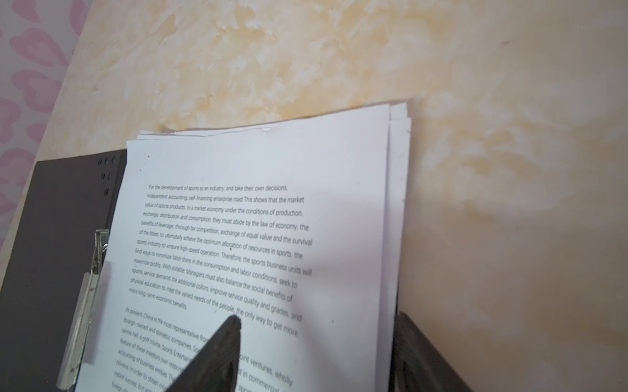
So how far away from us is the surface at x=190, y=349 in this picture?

142 mm.

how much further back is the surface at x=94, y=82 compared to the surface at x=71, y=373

144 mm.

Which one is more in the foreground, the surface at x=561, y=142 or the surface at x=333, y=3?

The surface at x=561, y=142.

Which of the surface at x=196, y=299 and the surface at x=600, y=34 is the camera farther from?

The surface at x=196, y=299.

